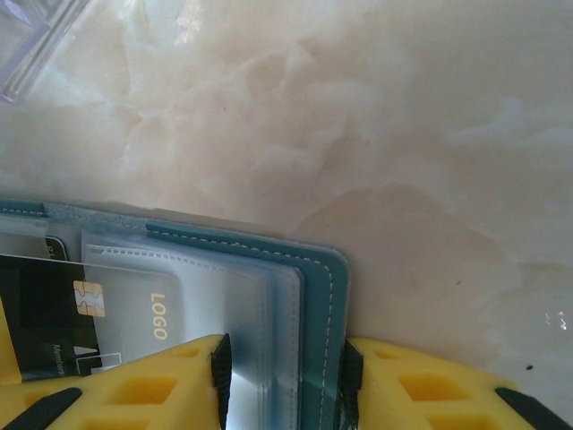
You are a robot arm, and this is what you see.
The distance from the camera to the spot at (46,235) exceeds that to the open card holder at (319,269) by three centimetres.
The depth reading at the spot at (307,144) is eight centimetres.
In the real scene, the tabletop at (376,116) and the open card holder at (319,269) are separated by four centimetres, point to point.
